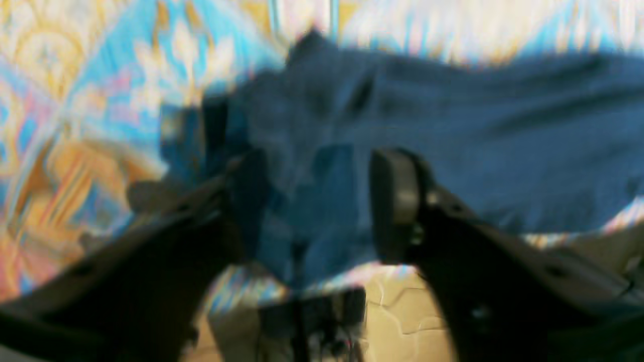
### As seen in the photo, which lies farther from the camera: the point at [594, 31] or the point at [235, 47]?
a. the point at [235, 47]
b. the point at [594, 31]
b

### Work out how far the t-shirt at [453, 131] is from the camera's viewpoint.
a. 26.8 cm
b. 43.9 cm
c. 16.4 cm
c

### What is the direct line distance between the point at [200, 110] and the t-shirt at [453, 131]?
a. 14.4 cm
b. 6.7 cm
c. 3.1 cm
a

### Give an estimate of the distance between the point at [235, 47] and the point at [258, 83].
2.2 cm

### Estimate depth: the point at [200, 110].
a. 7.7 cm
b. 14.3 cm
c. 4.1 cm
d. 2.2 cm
b

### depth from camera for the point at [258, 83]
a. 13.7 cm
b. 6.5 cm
a

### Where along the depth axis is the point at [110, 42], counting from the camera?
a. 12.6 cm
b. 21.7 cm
a

